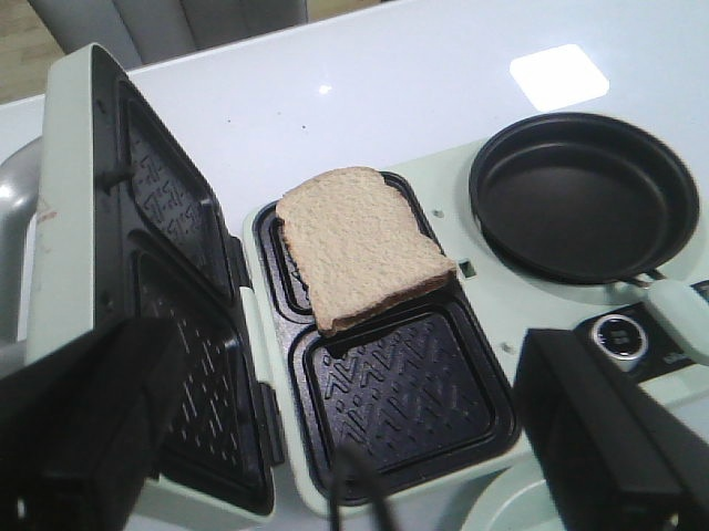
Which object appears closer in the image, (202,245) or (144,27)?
(202,245)

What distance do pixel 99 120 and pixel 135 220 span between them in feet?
0.173

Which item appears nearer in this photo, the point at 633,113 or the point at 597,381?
the point at 597,381

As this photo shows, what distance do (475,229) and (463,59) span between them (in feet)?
1.014

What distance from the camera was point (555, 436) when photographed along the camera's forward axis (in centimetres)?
9.2

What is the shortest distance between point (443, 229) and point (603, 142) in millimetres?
160

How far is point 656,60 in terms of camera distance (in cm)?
61.8

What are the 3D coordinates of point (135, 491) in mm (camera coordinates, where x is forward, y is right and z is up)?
(82, -33, -38)

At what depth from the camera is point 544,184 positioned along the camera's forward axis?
453mm

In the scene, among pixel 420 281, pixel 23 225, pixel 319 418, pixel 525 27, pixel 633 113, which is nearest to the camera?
pixel 23 225

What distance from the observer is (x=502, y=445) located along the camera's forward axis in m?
0.328

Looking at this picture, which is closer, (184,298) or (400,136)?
(184,298)

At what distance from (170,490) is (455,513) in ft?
0.738

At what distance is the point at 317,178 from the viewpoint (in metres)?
0.450

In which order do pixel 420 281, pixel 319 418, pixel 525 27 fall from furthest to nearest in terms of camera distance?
pixel 525 27 > pixel 420 281 > pixel 319 418

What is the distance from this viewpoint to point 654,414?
82 millimetres

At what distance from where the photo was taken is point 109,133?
269mm

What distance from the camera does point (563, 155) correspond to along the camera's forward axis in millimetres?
468

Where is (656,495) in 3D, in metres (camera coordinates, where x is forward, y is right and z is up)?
(0.069, 0.038, -0.032)

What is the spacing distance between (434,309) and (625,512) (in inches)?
12.65

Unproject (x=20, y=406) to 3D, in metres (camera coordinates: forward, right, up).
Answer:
(0.074, -0.045, -0.022)

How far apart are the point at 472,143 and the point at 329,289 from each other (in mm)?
197

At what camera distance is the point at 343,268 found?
15.64 inches
